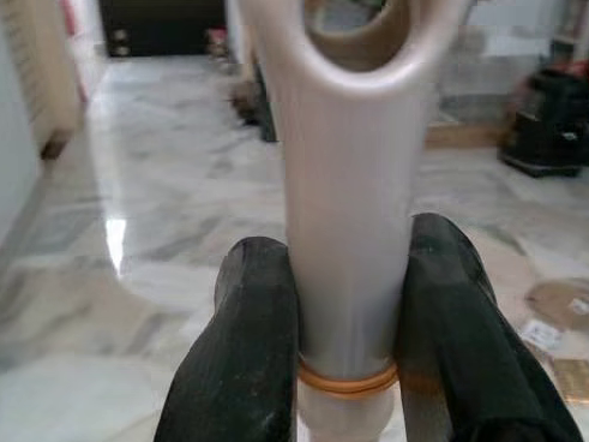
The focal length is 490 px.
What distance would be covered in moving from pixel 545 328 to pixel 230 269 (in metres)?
1.269

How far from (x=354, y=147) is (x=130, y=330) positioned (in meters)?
1.242

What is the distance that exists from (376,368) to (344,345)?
0.011 meters

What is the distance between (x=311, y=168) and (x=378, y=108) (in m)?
0.013

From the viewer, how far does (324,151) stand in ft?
0.216

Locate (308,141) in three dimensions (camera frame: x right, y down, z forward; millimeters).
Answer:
(2, -11, 66)

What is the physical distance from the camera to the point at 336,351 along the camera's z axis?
0.280 feet

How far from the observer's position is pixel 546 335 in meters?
1.148

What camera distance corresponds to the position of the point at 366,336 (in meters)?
0.084

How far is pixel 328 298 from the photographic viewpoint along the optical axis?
0.079 m

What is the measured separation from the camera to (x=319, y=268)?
0.077m

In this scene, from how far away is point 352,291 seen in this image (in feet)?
0.255

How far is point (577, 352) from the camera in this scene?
115.4 centimetres

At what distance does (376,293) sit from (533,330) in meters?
1.248

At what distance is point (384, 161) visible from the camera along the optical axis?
2.62 inches

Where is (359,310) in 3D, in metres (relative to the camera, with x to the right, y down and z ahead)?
(0.011, 0.015, 0.080)

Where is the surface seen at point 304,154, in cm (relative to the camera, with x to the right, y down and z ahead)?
(0.1, -0.9, 6.8)
